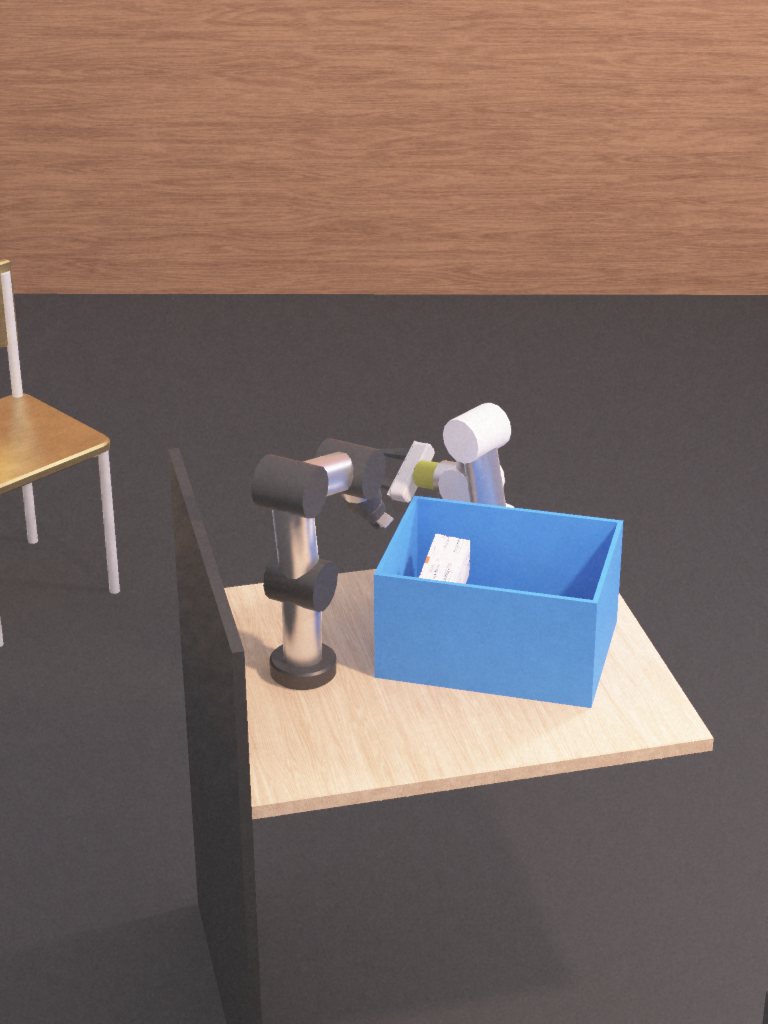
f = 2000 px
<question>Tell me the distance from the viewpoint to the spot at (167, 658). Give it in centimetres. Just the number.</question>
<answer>515</answer>
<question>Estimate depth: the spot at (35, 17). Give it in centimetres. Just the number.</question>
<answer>675</answer>
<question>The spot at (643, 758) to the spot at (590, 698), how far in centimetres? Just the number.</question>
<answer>15</answer>
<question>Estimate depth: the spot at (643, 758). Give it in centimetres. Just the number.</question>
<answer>347</answer>
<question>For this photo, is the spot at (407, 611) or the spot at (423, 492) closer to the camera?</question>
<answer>spot at (407, 611)</answer>
